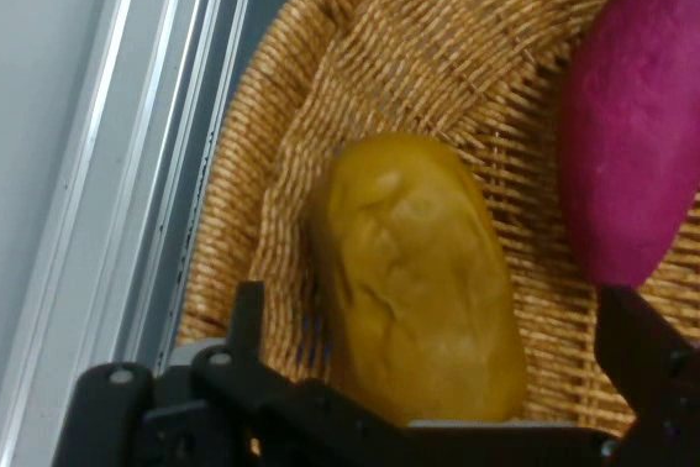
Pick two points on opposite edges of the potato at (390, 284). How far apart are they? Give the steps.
Physical size ≈ 5.1 cm
Endpoints: (323, 294), (507, 268)
Apparent size = √((507 - 323)² + (294 - 268)²) = 186 px
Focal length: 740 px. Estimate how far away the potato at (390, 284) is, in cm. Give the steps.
Depth = focal length × physical size / apparent size = 740 × 5.1 / 186 = 20.3 cm
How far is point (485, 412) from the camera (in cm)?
19.3
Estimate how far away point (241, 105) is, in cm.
21.9
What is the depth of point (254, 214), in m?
0.23
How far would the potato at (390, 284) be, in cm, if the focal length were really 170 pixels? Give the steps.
Depth = focal length × physical size / apparent size = 170 × 5.1 / 186 = 4.7 cm
